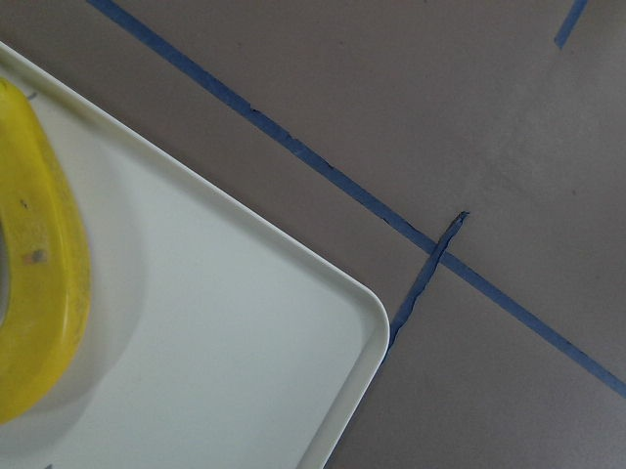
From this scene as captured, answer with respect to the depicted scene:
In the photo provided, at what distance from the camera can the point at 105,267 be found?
26.8cm

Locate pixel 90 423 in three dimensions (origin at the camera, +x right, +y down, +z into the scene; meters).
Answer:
(-0.128, 0.107, 0.261)

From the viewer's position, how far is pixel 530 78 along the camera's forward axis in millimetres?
363

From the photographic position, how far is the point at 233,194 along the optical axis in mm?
292

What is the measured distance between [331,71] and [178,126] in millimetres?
111

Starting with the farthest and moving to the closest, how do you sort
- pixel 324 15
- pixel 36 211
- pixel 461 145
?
pixel 461 145
pixel 324 15
pixel 36 211

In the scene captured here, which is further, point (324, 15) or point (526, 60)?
point (526, 60)

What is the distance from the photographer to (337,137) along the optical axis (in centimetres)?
31.4

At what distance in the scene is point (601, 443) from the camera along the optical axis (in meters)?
0.366

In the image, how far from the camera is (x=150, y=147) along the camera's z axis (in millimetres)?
272

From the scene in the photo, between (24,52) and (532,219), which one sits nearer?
(24,52)

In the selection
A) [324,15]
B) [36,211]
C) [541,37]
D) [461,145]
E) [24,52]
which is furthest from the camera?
[541,37]

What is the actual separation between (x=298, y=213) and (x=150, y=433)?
162 mm

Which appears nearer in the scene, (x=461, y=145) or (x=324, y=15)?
(x=324, y=15)

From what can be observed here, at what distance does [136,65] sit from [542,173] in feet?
1.008

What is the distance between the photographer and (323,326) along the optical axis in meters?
0.303

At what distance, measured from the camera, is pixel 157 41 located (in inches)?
11.17

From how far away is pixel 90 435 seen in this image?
0.854ft

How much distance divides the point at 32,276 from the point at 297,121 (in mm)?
181

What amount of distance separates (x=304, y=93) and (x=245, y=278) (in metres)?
0.131

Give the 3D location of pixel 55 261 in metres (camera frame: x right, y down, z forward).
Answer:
(-0.132, 0.012, 0.232)

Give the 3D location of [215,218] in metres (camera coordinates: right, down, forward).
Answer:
(-0.062, -0.012, 0.286)

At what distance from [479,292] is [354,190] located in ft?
0.406
